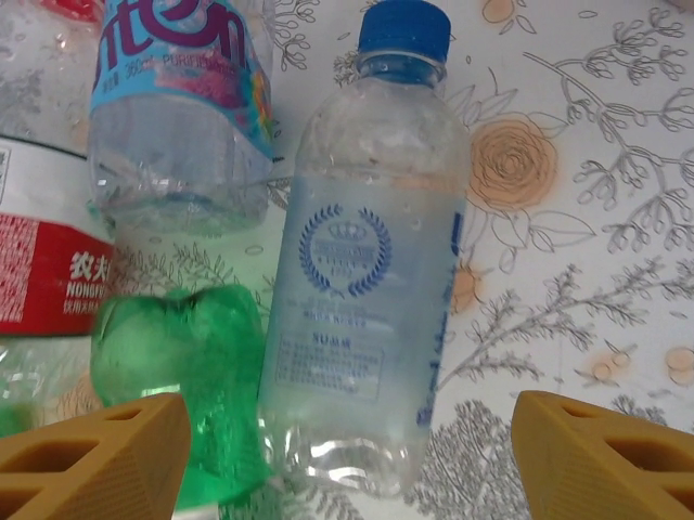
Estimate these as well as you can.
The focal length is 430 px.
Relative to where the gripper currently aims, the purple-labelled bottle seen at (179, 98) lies 4.7 centimeters to the left and 6.0 centimeters up.
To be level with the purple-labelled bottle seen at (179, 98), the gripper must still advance 5.7 centimeters.
